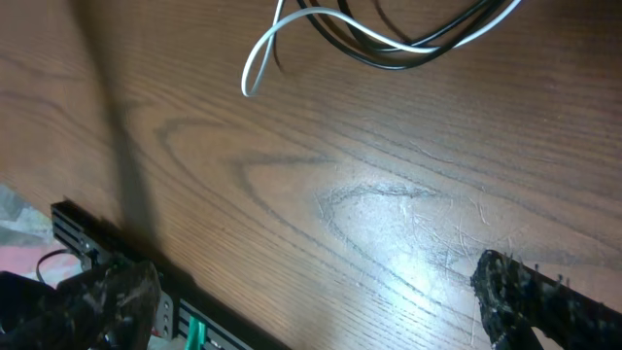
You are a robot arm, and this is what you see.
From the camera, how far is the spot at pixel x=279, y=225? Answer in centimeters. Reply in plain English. The camera sees the spot at pixel x=279, y=225 at a depth of 28.8 centimeters.
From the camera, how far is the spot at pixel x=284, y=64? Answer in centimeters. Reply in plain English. The camera sees the spot at pixel x=284, y=64 at a depth of 25.3 centimeters.
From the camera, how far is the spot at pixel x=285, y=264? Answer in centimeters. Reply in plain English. The camera sees the spot at pixel x=285, y=264 at a depth of 29.5 centimeters.
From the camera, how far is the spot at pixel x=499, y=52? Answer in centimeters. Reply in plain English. The camera sees the spot at pixel x=499, y=52 at a depth of 18.0 centimeters.
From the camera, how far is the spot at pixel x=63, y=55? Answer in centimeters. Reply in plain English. The camera sees the spot at pixel x=63, y=55 at a depth of 41.9 centimeters.
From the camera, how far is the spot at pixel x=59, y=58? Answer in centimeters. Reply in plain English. The camera sees the spot at pixel x=59, y=58 at a depth of 42.5 centimeters.
